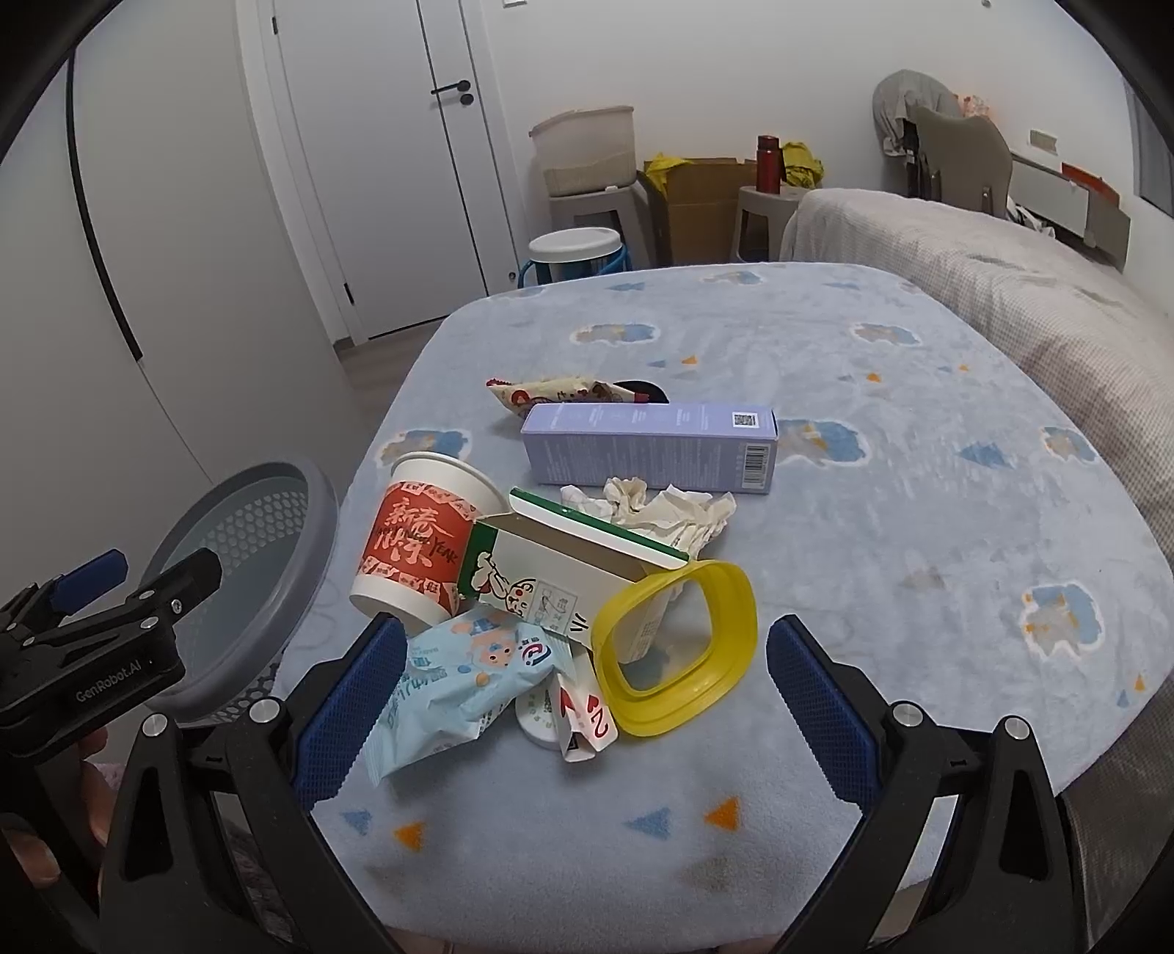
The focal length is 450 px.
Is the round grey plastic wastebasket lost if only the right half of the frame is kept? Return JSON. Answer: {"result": "yes"}
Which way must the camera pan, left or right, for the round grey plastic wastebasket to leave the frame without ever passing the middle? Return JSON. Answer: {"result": "right"}
